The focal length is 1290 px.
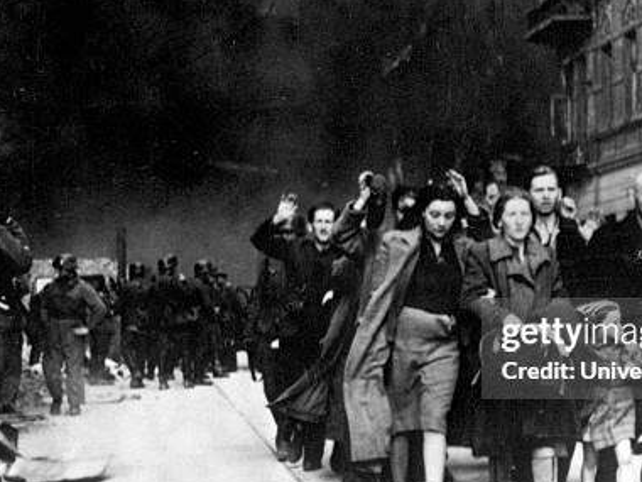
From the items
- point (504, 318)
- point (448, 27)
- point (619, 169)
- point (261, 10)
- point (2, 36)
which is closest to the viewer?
point (504, 318)

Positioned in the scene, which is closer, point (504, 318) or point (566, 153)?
point (504, 318)

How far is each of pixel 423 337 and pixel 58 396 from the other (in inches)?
344

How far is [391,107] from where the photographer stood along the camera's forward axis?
75.2 ft

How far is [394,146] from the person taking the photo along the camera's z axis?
84.5 feet

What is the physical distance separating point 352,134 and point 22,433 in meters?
14.5

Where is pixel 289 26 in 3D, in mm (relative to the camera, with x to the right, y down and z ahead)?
(-380, -2615, 15741)

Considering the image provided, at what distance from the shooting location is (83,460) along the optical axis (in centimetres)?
966

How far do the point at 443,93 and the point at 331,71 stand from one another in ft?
8.46

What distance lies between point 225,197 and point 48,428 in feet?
50.1

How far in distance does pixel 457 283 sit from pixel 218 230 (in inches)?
897

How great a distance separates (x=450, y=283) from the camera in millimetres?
6974

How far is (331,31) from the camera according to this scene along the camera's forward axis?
55.1ft

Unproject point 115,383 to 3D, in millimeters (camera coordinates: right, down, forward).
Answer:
(-3290, 2278, 20915)

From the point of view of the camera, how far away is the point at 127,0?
11352 mm

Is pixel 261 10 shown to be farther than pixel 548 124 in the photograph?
No

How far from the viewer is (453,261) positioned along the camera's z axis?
7.03m

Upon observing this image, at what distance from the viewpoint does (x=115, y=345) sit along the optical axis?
78.0 feet

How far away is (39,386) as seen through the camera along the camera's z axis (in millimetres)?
16752

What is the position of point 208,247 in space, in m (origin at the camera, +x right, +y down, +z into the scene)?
(-2.68, 0.16, 31.03)

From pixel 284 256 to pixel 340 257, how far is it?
1.41m

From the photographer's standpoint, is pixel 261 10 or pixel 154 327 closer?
pixel 261 10

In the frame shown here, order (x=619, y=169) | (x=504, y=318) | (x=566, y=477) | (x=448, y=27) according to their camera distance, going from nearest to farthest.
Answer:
(x=504, y=318) < (x=566, y=477) < (x=448, y=27) < (x=619, y=169)
